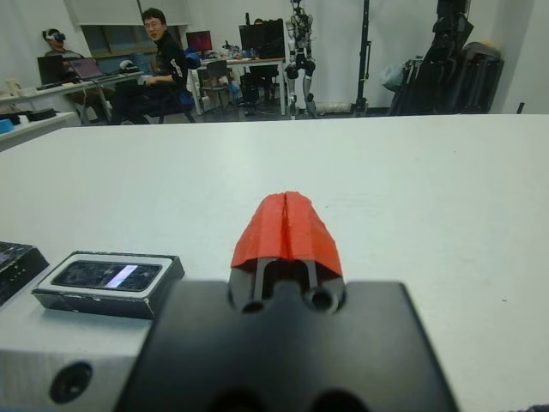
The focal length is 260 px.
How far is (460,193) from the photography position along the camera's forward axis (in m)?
0.304

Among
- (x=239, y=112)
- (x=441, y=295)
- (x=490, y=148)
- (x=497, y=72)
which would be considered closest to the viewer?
(x=441, y=295)

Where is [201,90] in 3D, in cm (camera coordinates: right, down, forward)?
(-111.3, -179.5, 348.1)

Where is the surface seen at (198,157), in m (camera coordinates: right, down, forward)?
(-0.155, -0.119, 0.471)

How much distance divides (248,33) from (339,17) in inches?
44.35

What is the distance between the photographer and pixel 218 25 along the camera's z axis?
136.88 inches

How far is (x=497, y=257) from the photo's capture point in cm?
21.8

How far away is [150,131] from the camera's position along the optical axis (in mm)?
639

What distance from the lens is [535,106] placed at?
2.166 meters

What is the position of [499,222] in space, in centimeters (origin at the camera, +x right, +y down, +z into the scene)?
(21.7, 0.0, 25.5)

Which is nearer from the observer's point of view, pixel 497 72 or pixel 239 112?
pixel 497 72

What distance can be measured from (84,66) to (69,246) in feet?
10.616

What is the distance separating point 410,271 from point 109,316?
0.242m

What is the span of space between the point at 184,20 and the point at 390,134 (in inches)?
171.91

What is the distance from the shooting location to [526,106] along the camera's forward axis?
2.235 m

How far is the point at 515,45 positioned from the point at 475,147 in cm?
290.6

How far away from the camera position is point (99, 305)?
0.191 meters

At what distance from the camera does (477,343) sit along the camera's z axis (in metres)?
0.160

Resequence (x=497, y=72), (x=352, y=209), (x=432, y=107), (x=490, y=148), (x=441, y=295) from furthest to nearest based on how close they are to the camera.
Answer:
1. (x=497, y=72)
2. (x=432, y=107)
3. (x=490, y=148)
4. (x=352, y=209)
5. (x=441, y=295)

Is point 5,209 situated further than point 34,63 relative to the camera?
No

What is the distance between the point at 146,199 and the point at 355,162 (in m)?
0.311

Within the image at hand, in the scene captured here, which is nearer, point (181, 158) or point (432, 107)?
point (181, 158)

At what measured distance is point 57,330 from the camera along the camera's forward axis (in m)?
0.190
